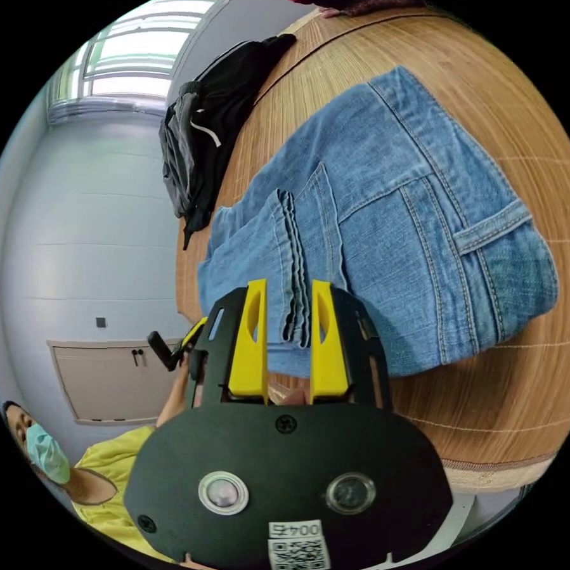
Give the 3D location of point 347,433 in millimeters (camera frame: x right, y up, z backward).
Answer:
(19, -44, -40)

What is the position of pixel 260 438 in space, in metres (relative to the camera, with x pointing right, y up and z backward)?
(-0.007, -0.045, -0.040)

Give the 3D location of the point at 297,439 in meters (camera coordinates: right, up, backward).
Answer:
(0.004, -0.045, -0.040)

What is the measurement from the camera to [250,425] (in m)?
0.043

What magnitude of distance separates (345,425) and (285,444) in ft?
0.062

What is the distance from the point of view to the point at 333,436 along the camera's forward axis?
40 mm

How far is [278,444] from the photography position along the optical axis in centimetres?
3.9

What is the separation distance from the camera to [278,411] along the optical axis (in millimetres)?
47

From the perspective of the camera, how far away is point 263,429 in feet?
0.139

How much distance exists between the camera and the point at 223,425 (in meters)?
0.043

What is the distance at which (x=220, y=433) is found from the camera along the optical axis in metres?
0.040

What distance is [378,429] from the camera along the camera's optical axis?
40mm

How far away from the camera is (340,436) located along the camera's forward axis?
4.0 cm
